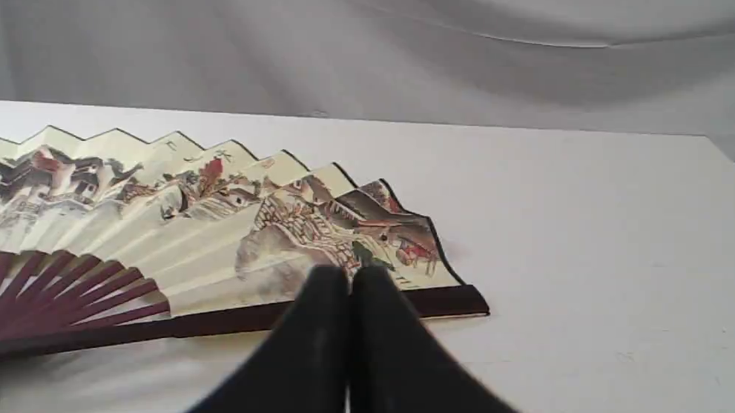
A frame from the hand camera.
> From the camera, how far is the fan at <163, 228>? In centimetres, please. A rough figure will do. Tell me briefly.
Estimated at 49 centimeters.
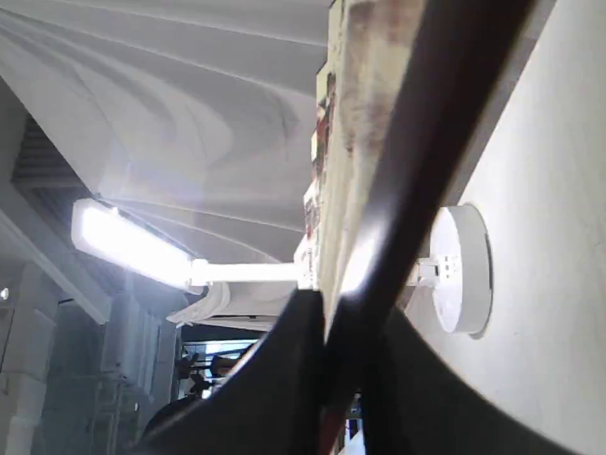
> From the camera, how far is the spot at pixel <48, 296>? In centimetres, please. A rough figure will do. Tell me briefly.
Estimated at 437 centimeters.
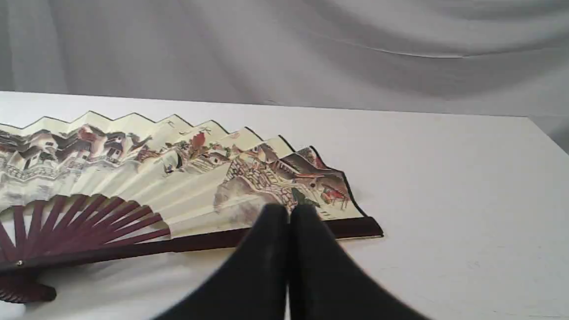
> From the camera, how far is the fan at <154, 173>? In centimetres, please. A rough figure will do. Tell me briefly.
Estimated at 50 centimeters.
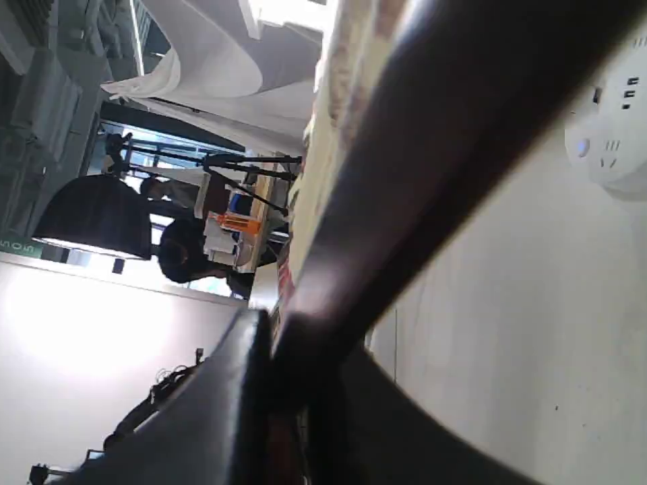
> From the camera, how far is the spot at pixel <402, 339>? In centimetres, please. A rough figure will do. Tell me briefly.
Estimated at 87 centimeters.
